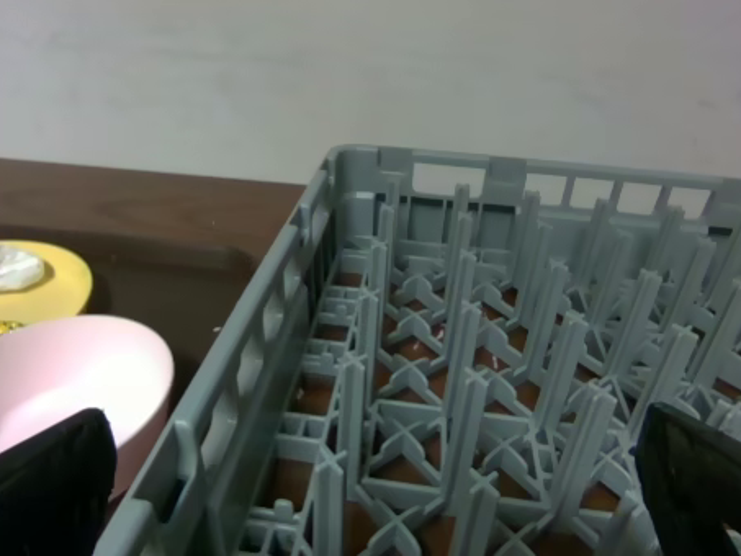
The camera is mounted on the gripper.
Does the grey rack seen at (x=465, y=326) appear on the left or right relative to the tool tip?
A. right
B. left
A. right
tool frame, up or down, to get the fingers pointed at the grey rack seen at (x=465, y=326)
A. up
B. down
B. down
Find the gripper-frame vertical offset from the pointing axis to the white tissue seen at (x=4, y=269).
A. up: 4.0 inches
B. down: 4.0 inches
B. down: 4.0 inches
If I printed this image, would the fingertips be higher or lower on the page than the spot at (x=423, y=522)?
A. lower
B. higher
B. higher
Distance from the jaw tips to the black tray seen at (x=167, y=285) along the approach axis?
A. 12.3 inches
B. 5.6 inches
A. 12.3 inches
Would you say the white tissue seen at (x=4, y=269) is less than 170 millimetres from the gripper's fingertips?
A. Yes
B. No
B. No
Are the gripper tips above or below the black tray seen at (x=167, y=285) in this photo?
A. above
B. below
B. below
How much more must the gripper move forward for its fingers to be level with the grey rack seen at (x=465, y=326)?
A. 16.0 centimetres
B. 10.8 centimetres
A. 16.0 centimetres
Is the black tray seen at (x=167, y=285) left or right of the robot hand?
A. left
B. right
A. left
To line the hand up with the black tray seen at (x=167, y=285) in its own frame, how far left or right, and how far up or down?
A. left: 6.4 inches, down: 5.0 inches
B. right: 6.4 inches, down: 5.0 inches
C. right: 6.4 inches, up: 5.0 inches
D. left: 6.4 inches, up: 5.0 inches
A. left: 6.4 inches, down: 5.0 inches
